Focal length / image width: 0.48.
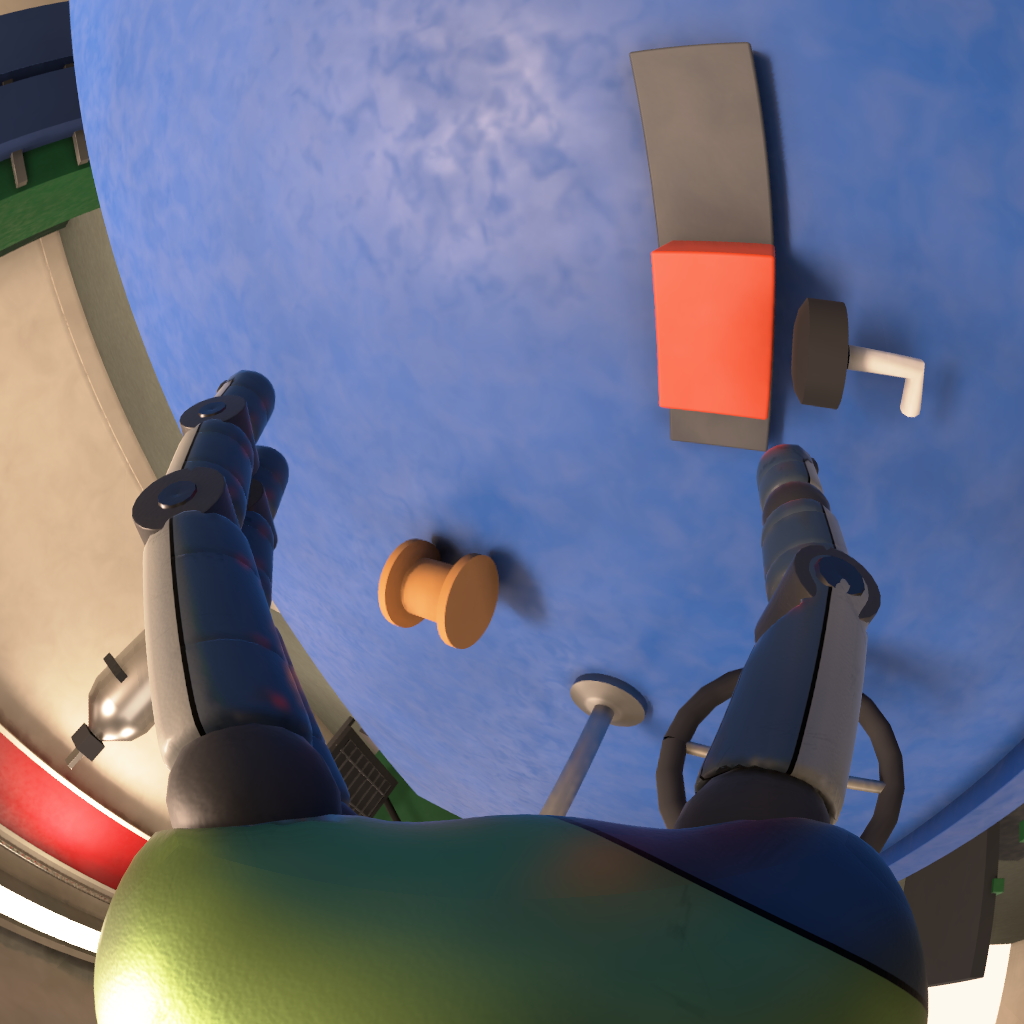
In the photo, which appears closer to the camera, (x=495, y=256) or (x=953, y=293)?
(x=953, y=293)

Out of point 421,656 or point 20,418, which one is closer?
point 421,656

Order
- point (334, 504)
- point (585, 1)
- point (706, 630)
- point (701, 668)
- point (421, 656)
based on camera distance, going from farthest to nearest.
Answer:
point (421, 656) → point (334, 504) → point (701, 668) → point (706, 630) → point (585, 1)

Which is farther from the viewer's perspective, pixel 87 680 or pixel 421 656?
pixel 87 680

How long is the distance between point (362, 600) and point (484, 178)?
2.163 feet

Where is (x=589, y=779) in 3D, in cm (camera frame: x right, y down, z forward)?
(14.2, 49.1, 80.7)

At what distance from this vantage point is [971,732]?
0.337m

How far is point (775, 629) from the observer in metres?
0.072

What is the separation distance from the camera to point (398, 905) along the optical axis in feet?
0.084

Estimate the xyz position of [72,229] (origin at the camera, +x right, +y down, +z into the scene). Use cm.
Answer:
(-333.9, -214.6, 222.4)

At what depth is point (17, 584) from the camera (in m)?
2.650

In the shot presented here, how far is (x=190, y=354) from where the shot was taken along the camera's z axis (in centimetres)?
61.5

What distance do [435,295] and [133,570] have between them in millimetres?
4950

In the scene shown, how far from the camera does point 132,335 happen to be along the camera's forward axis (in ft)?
8.259

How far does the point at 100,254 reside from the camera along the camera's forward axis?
218.8 centimetres

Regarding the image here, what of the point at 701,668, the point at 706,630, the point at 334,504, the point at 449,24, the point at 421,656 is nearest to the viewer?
the point at 449,24

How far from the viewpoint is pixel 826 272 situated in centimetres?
22.7

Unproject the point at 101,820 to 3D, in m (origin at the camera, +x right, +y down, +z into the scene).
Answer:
(-4.216, 3.168, 3.082)

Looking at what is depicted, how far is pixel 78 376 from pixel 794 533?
488.2 centimetres

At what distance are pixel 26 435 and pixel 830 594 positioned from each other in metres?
4.830

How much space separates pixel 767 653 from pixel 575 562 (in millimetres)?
413

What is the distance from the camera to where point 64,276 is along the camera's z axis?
8.374 ft

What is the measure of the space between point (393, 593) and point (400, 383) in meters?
0.221
